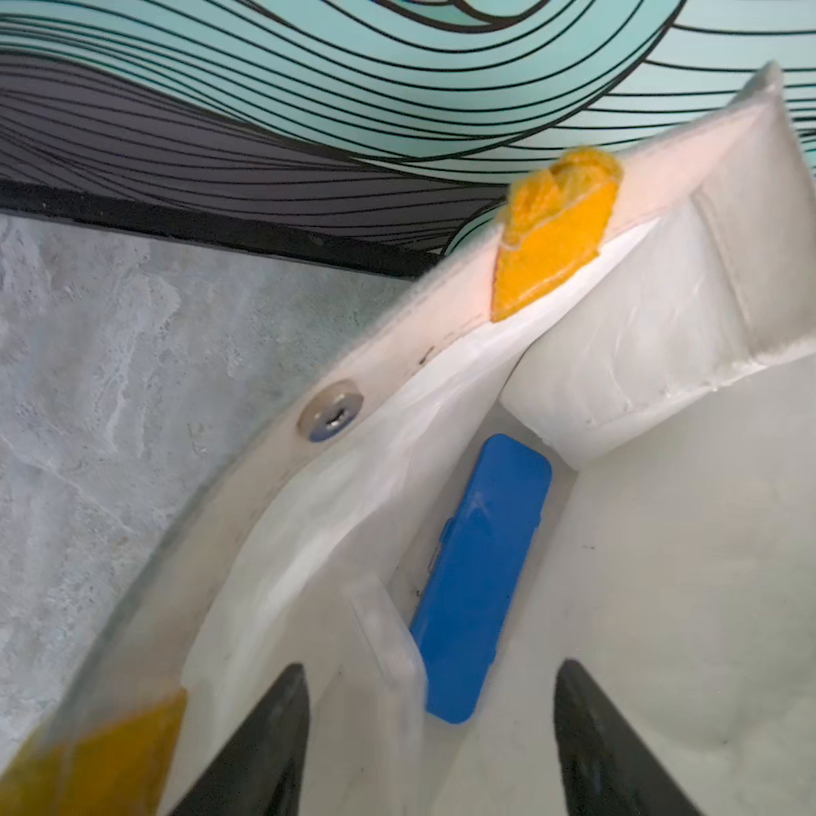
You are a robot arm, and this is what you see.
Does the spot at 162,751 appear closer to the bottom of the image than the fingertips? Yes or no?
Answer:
Yes.
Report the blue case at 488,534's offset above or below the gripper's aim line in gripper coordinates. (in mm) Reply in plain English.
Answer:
It's 101 millimeters down.
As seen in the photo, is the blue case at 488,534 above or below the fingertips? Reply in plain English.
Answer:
The blue case at 488,534 appears above the fingertips in the photo.
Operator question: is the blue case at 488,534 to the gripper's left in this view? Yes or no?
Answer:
No
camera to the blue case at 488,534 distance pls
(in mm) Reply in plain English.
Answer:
I'd say 285 millimeters.
